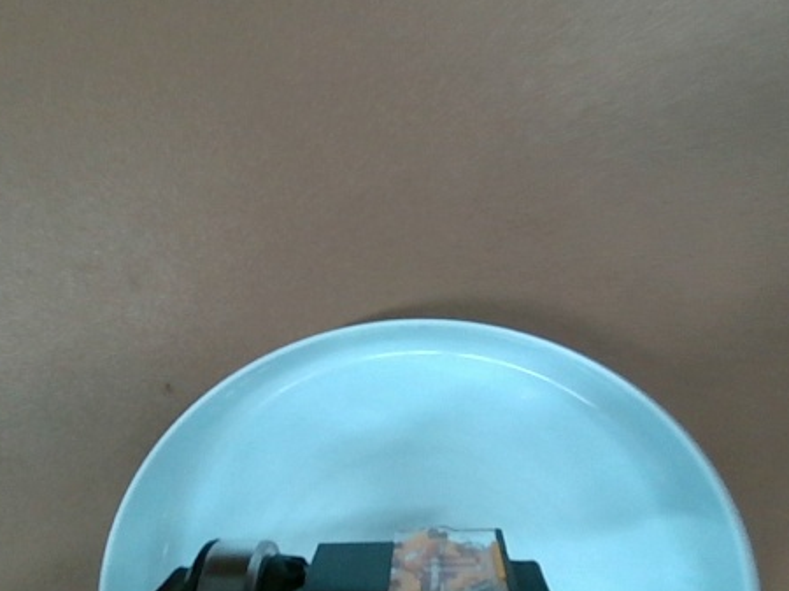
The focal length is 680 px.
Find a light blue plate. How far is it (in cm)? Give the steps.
Location: (377, 430)
Edge pixels: (138, 473), (732, 503)
Size in pixels = √((732 - 138)² + (503 - 473)²) = 595 px
Real size ≈ 16.2 cm
Distance = focal length × real size / size in pixels = 680 × 16.2 / 595 = 18.5 cm
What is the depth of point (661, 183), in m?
0.19
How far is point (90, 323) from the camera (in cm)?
19.9
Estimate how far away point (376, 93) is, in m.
0.19
